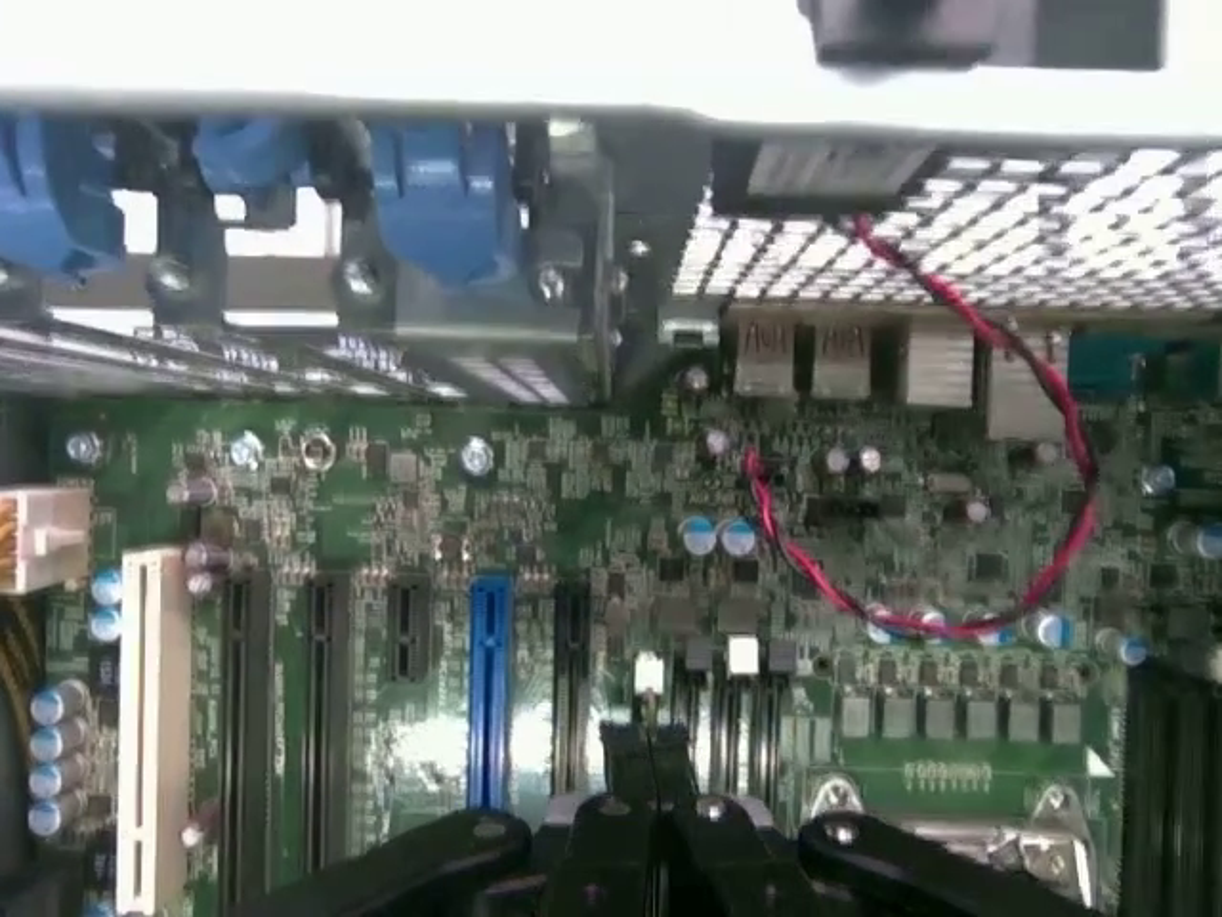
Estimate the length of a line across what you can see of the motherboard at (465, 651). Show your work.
Actual size ≈ 27.9 cm
Edges: (48, 655), (1154, 646)
Size in pixels = √((1154 - 48)² + (655 - 646)²) = 1106 px
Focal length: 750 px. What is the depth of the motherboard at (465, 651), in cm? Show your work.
Depth = focal length × actual size / size in pixels = 750 × 27.9 / 1106 = 18.9 cm
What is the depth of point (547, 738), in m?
0.19
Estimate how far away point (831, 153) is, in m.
0.05
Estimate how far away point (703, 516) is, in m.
0.19
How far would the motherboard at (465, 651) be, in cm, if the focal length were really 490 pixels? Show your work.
Depth = focal length × actual size / size in pixels = 490 × 27.9 / 1106 = 12.4 cm
